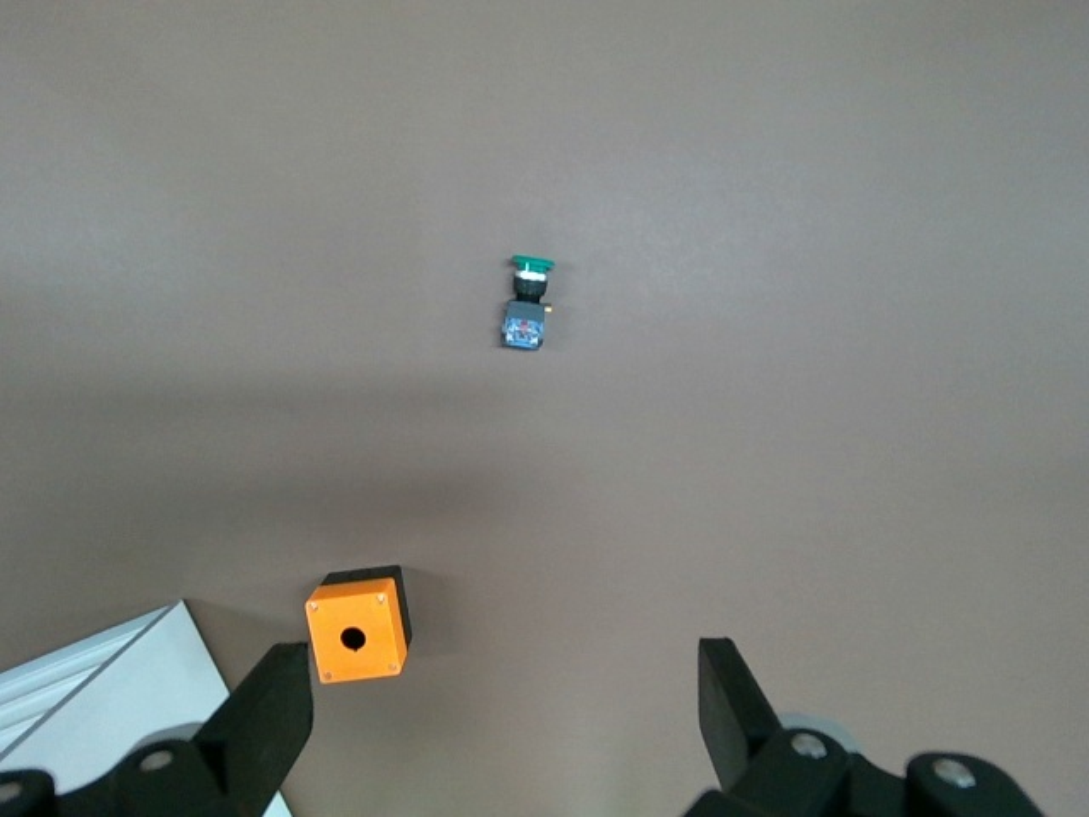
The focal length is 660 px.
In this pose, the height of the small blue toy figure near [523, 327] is twenty-six millimetres.
